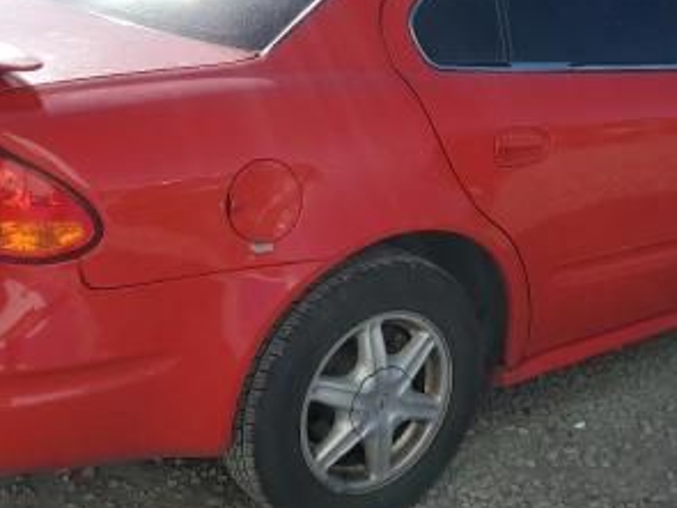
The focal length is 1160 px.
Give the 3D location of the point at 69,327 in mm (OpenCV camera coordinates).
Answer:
(-516, 139, 2276)

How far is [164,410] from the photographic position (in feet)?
8.00

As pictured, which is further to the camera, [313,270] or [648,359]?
[648,359]

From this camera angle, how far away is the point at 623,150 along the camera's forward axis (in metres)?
2.93

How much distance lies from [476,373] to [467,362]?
6 cm

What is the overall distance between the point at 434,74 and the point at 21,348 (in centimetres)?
108

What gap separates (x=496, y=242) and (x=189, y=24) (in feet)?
2.91

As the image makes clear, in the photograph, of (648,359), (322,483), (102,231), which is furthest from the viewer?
(648,359)

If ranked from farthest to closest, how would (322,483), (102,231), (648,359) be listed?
1. (648,359)
2. (322,483)
3. (102,231)

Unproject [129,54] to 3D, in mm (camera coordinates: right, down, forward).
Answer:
(-451, -432, 2502)

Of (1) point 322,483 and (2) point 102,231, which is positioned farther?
(1) point 322,483

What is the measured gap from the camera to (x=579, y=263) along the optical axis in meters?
2.96

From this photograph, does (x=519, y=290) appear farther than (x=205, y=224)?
Yes

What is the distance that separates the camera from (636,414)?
10.9ft

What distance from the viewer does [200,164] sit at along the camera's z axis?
2320 mm

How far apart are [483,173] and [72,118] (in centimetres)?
96

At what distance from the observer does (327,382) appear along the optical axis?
2.63 m

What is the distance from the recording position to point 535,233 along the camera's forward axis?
111 inches

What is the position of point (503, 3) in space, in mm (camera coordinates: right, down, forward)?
(412, -624, 2831)

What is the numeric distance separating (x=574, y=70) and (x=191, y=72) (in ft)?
3.37

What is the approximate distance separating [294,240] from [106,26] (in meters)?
0.75

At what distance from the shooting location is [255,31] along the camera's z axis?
2.58 meters

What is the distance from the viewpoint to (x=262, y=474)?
102 inches
